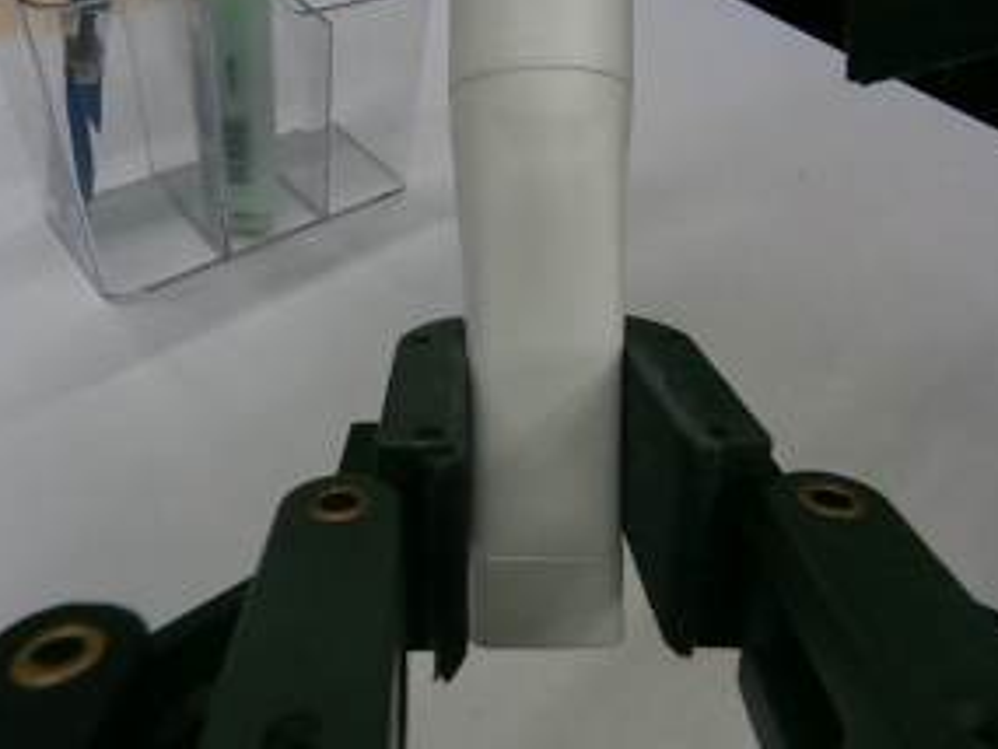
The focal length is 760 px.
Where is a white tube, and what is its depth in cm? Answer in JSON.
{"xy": [541, 260], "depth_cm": 8.4}
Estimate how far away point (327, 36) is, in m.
0.24
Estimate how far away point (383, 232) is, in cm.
29.7
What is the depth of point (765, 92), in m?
0.43
